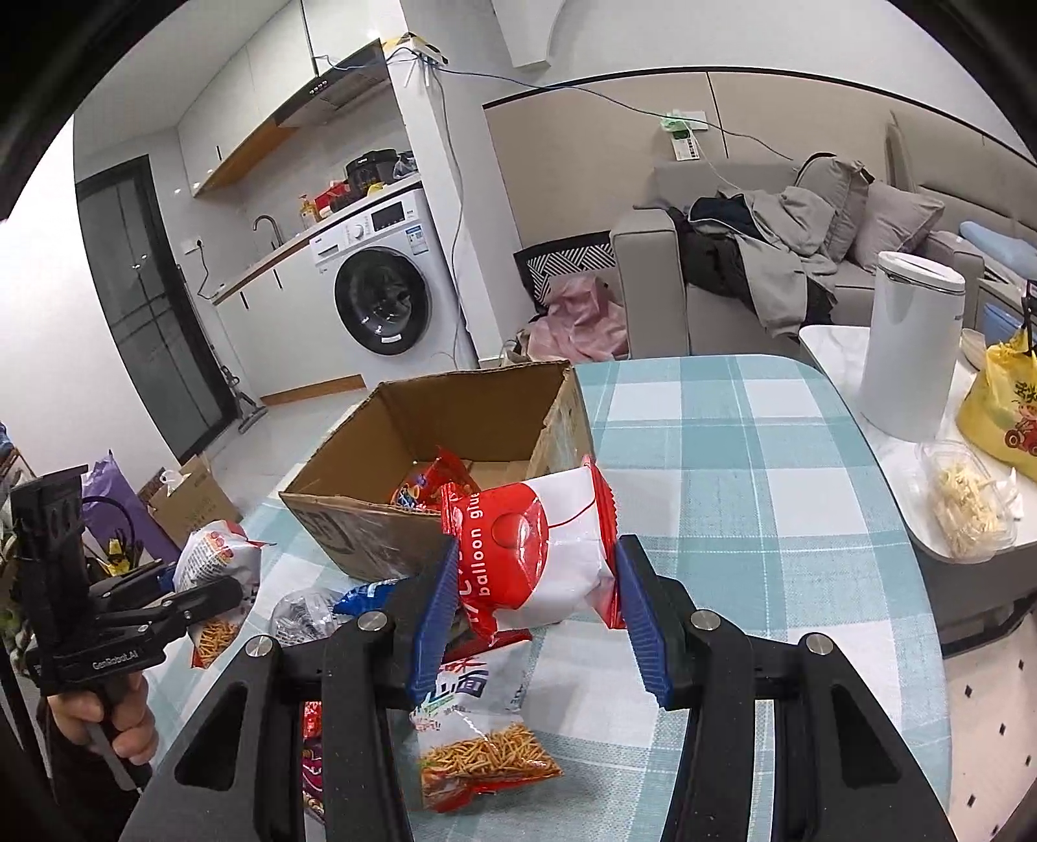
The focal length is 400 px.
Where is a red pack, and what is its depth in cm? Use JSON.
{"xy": [538, 542], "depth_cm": 11.5}
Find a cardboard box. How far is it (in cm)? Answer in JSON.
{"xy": [516, 422], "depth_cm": 35.6}
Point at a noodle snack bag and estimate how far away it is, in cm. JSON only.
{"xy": [218, 550], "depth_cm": 18.6}
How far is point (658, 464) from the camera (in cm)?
35.2
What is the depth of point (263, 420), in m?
2.319
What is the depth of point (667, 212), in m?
1.266
